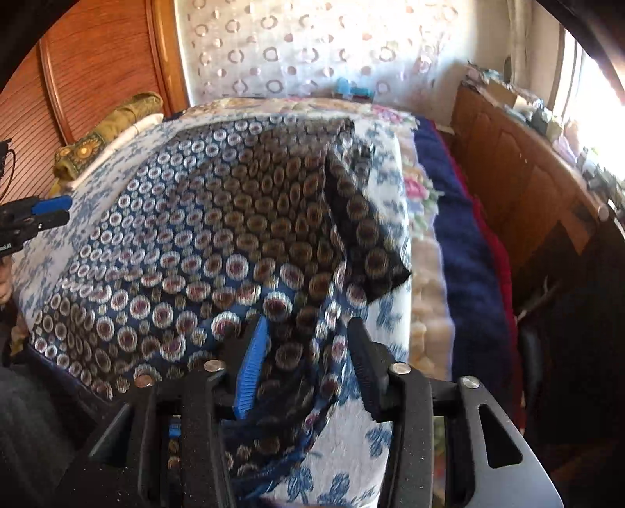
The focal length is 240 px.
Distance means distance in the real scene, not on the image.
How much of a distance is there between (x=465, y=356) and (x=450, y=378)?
5.0 centimetres

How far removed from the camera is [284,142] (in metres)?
0.214

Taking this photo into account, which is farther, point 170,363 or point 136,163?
point 136,163

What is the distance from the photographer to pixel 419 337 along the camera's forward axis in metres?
0.378

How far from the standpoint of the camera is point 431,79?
52.37 inches

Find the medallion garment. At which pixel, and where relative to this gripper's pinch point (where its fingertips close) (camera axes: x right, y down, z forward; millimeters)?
(234, 219), offset (-57, -67, 53)

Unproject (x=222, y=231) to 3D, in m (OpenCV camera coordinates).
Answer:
(-0.064, -0.020, 0.175)

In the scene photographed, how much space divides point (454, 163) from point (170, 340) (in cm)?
106.1

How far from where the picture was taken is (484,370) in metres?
0.318

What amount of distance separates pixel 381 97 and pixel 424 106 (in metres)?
0.380

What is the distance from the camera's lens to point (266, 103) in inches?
45.79

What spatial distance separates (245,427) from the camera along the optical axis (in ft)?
0.331

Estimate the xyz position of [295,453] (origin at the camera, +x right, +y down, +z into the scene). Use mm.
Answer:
(-5, 102, 94)

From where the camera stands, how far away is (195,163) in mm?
243

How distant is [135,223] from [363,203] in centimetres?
21.3

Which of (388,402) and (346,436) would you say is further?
(346,436)

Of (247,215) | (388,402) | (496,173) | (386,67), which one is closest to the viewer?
(388,402)

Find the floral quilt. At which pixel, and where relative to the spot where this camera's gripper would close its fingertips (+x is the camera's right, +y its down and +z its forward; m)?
[418,188], offset (0.346, -0.252, 0.535)

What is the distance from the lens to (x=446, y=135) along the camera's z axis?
61.03 inches
